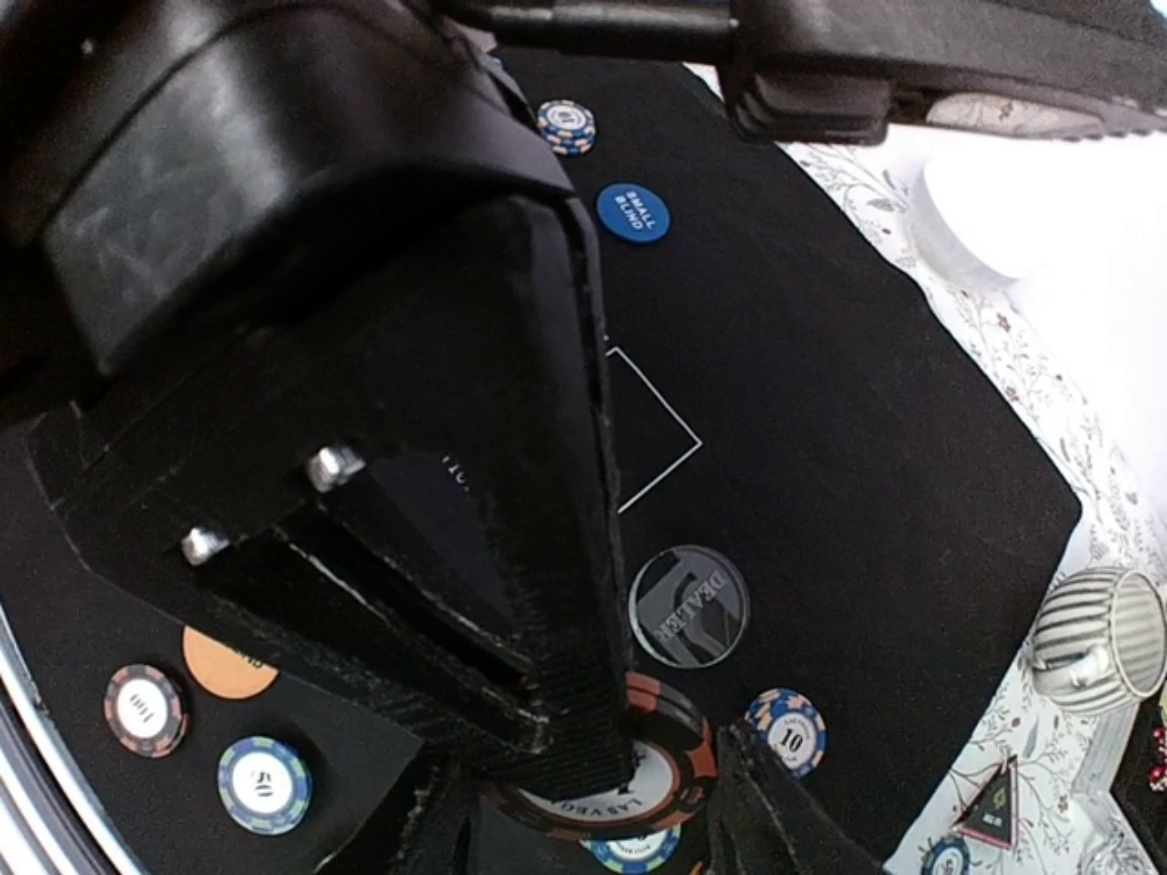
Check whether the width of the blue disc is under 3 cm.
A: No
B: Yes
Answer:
A
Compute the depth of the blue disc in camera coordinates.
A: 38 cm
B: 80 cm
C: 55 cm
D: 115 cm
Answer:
A
